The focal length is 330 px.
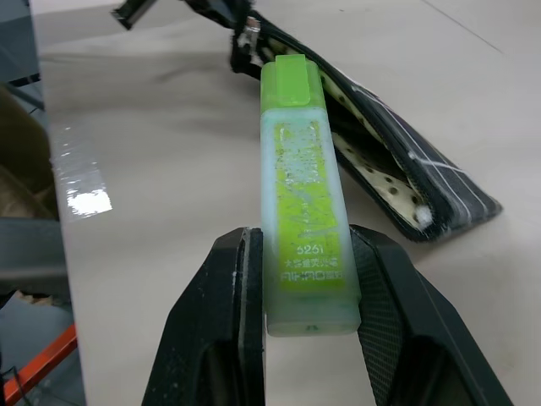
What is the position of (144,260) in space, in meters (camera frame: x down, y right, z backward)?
(0.033, -0.070, -0.192)

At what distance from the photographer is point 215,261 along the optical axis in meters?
0.07

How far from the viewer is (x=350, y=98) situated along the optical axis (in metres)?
0.16

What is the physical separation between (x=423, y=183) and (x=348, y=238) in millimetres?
66

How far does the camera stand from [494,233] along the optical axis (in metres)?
0.19

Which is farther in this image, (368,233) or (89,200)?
(89,200)

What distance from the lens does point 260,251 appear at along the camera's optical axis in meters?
0.08

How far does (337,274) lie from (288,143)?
48mm

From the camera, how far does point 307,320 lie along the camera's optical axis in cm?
7.8

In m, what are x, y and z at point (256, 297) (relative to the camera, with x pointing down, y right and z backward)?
(0.019, -0.002, -0.066)

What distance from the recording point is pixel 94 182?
0.740 feet

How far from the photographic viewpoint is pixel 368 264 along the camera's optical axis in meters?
0.08

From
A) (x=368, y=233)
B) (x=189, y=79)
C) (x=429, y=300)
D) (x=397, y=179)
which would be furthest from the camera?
(x=189, y=79)

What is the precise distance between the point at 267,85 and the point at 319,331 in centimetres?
9.2

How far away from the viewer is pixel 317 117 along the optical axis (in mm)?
116

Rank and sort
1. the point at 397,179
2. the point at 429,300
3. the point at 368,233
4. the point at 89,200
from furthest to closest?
1. the point at 89,200
2. the point at 397,179
3. the point at 368,233
4. the point at 429,300

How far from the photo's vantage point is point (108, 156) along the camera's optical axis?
0.24 meters

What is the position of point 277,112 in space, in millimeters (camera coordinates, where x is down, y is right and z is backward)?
(-33, 4, -119)

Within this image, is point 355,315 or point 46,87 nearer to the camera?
point 355,315

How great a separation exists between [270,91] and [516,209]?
17.9 centimetres

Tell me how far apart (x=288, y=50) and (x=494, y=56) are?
0.24 metres

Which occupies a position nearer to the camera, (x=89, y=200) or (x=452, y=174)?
(x=452, y=174)

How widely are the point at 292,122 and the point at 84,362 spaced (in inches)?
6.07
